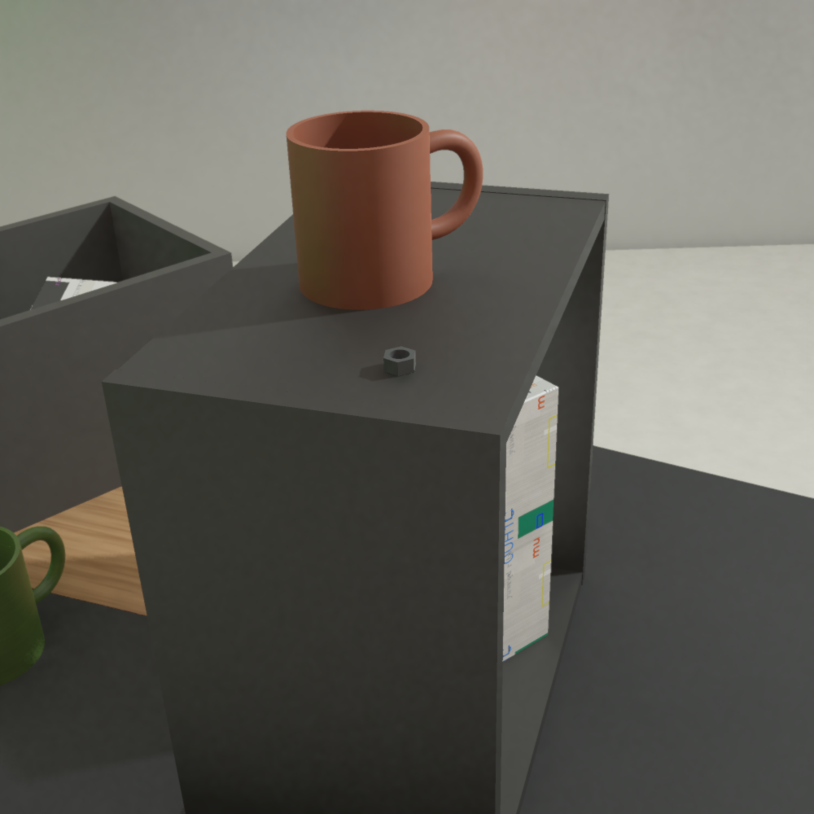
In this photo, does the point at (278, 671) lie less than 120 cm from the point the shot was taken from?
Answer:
Yes.
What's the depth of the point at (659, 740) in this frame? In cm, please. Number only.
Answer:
65.6
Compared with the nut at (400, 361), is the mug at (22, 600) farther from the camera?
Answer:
Yes.
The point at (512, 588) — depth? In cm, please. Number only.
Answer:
67.7
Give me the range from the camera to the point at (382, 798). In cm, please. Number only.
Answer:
54.3
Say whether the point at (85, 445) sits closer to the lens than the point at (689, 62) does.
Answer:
Yes.
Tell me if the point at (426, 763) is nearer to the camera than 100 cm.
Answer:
Yes.
